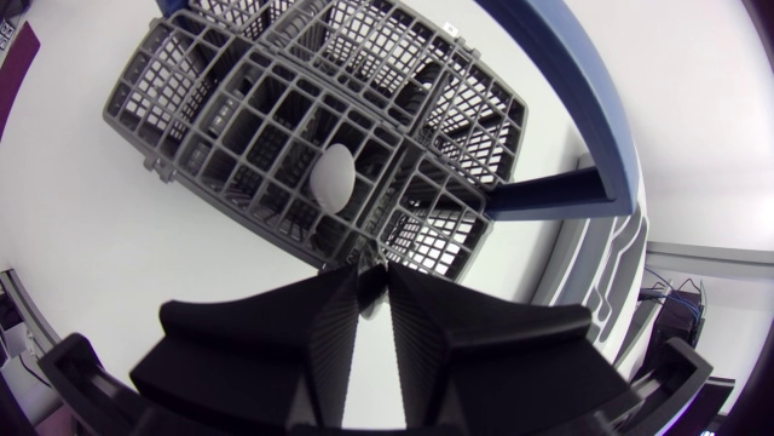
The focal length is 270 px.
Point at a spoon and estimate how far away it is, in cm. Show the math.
Position in the image: (333, 178)
Opposite edges: (320, 206), (348, 149)
Span in pixels = √((348 - 320)² + (206 - 149)²) = 64 px
Real span ≈ 2.4 cm
Distance = focal length · real span / span in pixels = 270 · 2.4 / 64 = 10.1 cm
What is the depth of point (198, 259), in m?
0.205
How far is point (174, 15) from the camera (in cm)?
9.3
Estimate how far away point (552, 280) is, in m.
0.284
